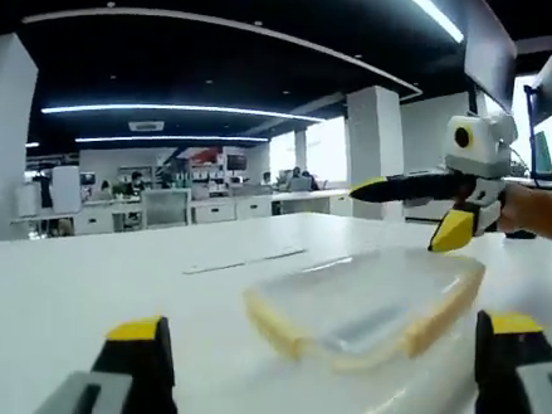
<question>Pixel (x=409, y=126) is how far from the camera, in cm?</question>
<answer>484.9cm</answer>
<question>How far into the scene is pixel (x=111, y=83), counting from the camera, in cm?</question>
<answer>323.1cm</answer>
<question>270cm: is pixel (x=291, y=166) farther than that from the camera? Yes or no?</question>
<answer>yes</answer>
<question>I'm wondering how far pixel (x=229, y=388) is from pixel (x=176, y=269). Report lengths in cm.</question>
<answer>36.9cm</answer>
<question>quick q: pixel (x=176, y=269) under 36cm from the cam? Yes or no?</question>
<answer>no</answer>
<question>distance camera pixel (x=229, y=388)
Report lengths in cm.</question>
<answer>18.5cm</answer>
